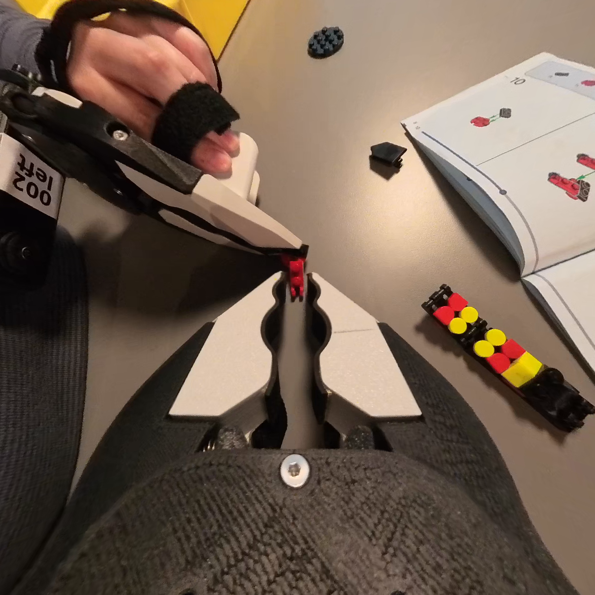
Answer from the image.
Which is the far one, pixel (462, 311) or pixel (294, 315)?
Seen from the camera, of pixel (462, 311) and pixel (294, 315) the further one is pixel (294, 315).

Which is the far one, pixel (509, 88) or pixel (84, 92)?
Seen from the camera, of pixel (509, 88) and pixel (84, 92) the further one is pixel (509, 88).

Which is the far one, pixel (473, 147) or pixel (164, 104)?
Seen from the camera, of pixel (473, 147) and pixel (164, 104) the further one is pixel (473, 147).

Give the depth of pixel (561, 412) relative to the camera. Use mm.
From the viewpoint of this photo, pixel (561, 412) is 107 mm away.

